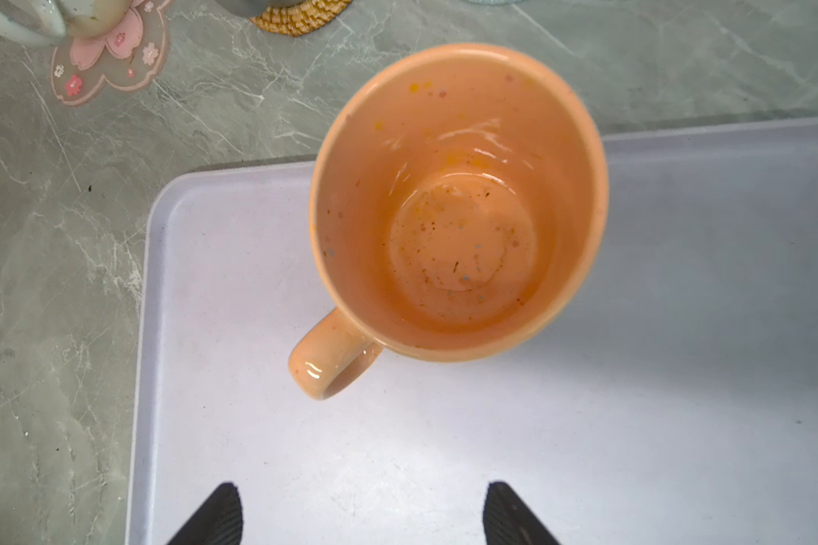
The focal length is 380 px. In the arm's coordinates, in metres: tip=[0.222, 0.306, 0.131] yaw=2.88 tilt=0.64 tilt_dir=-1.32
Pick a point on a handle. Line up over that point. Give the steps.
Handle: pixel (335, 353)
Going straight down, the gripper lands at: (432, 402)
Error right in the picture ≈ -0.019 m
Error up in the picture ≈ 0.031 m
Picture right, in the arm's axes = (cos(yaw), sin(yaw)) = (cos(2.88), sin(2.88)) = (-0.966, 0.259)
Picture up, in the arm's axes = (-sin(yaw), cos(yaw)) = (-0.259, -0.966)
Move = error right * picture right + error up * picture up = -0.019 * (-0.966, 0.259) + 0.031 * (-0.259, -0.966) = (0.010, -0.035) m
New position = tip + move = (0.222, 0.306) + (0.010, -0.035) = (0.232, 0.271) m
Distance to move = sqrt(0.010^2 + (-0.035)^2) = 0.036 m
Lined up before the move (within 0.02 m)? 0.036 >= 0.02, so no
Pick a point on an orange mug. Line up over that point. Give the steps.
Orange mug: pixel (459, 185)
Going straight down, the gripper lands at: (432, 402)
Error right in the picture ≈ 0.018 m
Error up in the picture ≈ 0.106 m
Picture right, in the arm's axes = (cos(yaw), sin(yaw)) = (cos(2.88), sin(2.88)) = (-0.966, 0.259)
Picture up, in the arm's axes = (-sin(yaw), cos(yaw)) = (-0.259, -0.966)
Move = error right * picture right + error up * picture up = 0.018 * (-0.966, 0.259) + 0.106 * (-0.259, -0.966) = (-0.045, -0.098) m
New position = tip + move = (0.222, 0.306) + (-0.045, -0.098) = (0.177, 0.208) m
Distance to move = sqrt((-0.045)^2 + (-0.098)^2) = 0.108 m
Lined up before the move (within 0.02 m)? 0.108 >= 0.02, so no
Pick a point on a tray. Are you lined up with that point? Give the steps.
Tray: pixel (697, 425)
Going straight down, the gripper lands at: (432, 402)
Error right in the picture ≈ 0.115 m
Error up in the picture ≈ -0.002 m
Picture right, in the arm's axes = (cos(yaw), sin(yaw)) = (cos(2.88), sin(2.88)) = (-0.966, 0.259)
Picture up, in the arm's axes = (-sin(yaw), cos(yaw)) = (-0.259, -0.966)
Move = error right * picture right + error up * picture up = 0.115 * (-0.966, 0.259) + (-0.002) * (-0.259, -0.966) = (-0.111, 0.032) m
New position = tip + move = (0.222, 0.306) + (-0.111, 0.032) = (0.111, 0.338) m
Distance to move = sqrt((-0.111)^2 + 0.032^2) = 0.116 m
Lined up (within 0.02 m)? 0.116 >= 0.02, so no
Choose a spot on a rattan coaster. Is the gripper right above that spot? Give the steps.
Rattan coaster: pixel (297, 20)
Going straight down, the gripper lands at: (432, 402)
Error right in the picture ≈ -0.081 m
Error up in the picture ≈ 0.220 m
Picture right, in the arm's axes = (cos(yaw), sin(yaw)) = (cos(2.88), sin(2.88)) = (-0.966, 0.259)
Picture up, in the arm's axes = (-sin(yaw), cos(yaw)) = (-0.259, -0.966)
Move = error right * picture right + error up * picture up = -0.081 * (-0.966, 0.259) + 0.220 * (-0.259, -0.966) = (0.021, -0.233) m
New position = tip + move = (0.222, 0.306) + (0.021, -0.233) = (0.243, 0.073) m
Distance to move = sqrt(0.021^2 + (-0.233)^2) = 0.234 m
Lined up (within 0.02 m)? 0.234 >= 0.02, so no
